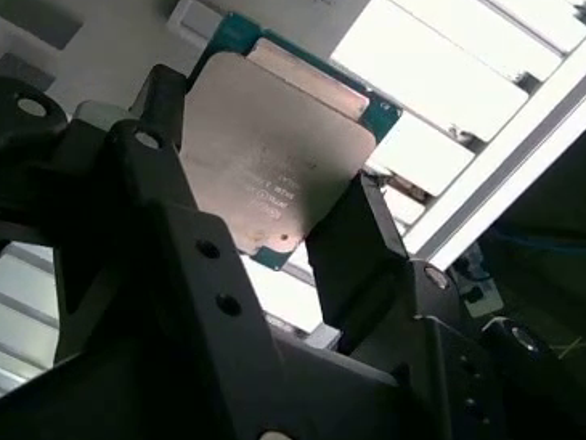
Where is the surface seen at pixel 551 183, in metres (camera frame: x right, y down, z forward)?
(0.500, -0.073, 1.299)

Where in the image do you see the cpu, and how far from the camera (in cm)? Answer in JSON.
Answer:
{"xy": [276, 159], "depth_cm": 14.2}

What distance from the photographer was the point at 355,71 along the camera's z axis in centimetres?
31.6

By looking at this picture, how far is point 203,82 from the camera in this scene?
0.426ft

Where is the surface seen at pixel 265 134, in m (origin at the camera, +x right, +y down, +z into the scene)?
(-0.006, -0.019, 0.138)

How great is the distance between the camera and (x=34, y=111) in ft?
0.322

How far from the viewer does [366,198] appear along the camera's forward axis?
0.142 m

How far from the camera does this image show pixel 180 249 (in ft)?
0.262

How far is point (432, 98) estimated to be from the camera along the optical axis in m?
0.328

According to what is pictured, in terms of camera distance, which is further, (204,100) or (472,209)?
(472,209)

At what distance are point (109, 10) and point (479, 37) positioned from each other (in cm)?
17.7

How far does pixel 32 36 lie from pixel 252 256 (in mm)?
162

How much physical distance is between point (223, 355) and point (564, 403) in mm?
62

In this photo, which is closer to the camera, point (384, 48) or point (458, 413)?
point (458, 413)

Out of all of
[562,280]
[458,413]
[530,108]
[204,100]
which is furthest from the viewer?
[562,280]

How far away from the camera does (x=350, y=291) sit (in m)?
0.134

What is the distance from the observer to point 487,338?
116 millimetres

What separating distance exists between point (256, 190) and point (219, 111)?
2.1cm
